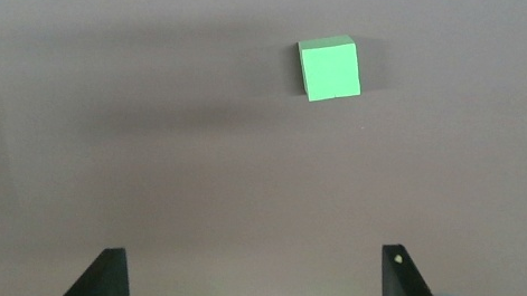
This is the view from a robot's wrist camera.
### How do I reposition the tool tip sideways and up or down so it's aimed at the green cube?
Right: 2.5 inches, up: 2.1 inches.

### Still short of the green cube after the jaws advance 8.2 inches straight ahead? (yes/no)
Yes.

